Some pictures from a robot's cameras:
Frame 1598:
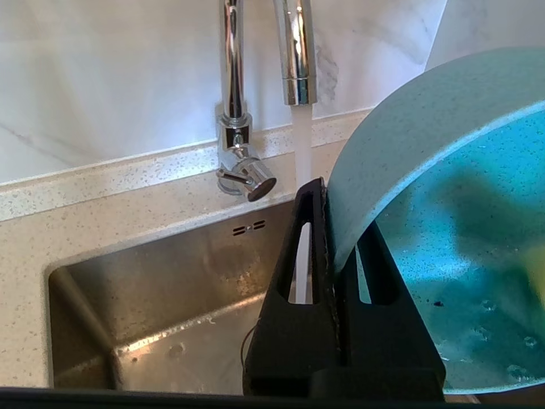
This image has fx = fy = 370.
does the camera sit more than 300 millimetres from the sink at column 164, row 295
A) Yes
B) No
A) Yes
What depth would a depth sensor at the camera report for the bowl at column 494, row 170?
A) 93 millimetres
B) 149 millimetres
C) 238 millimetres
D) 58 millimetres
B) 149 millimetres
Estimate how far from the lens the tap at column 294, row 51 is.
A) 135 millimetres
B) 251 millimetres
B) 251 millimetres
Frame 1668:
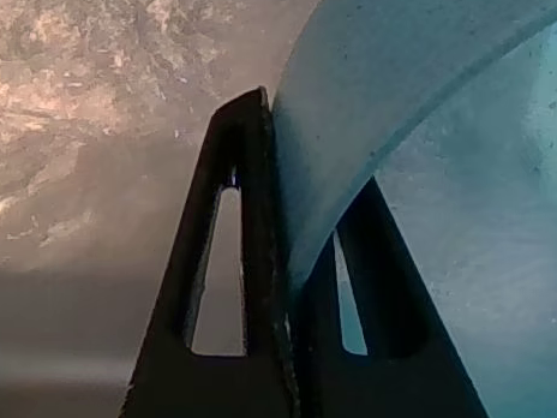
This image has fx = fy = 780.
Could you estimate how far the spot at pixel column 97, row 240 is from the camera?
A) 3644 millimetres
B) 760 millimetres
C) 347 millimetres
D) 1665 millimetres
C) 347 millimetres
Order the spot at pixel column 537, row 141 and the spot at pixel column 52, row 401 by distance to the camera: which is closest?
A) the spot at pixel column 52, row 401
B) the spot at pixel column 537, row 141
B) the spot at pixel column 537, row 141
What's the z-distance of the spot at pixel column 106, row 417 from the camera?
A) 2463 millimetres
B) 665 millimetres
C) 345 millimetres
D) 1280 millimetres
C) 345 millimetres
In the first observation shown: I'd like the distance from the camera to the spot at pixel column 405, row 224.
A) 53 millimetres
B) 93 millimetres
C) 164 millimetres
C) 164 millimetres
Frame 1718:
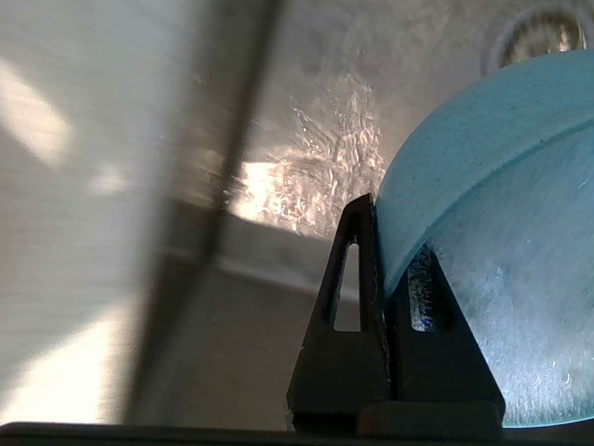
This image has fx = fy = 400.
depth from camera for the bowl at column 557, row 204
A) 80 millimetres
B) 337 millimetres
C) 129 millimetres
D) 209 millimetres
C) 129 millimetres
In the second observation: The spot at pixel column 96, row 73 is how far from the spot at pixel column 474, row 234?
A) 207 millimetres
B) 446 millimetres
A) 207 millimetres
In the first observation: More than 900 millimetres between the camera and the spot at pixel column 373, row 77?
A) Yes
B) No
B) No
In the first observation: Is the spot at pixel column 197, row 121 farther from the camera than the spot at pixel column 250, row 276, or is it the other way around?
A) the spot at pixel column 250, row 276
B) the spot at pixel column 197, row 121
A) the spot at pixel column 250, row 276
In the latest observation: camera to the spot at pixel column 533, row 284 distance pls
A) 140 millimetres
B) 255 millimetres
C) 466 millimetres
A) 140 millimetres
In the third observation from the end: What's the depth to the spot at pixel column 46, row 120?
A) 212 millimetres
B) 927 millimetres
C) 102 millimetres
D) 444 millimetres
D) 444 millimetres
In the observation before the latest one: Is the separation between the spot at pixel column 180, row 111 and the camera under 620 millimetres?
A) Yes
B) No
A) Yes
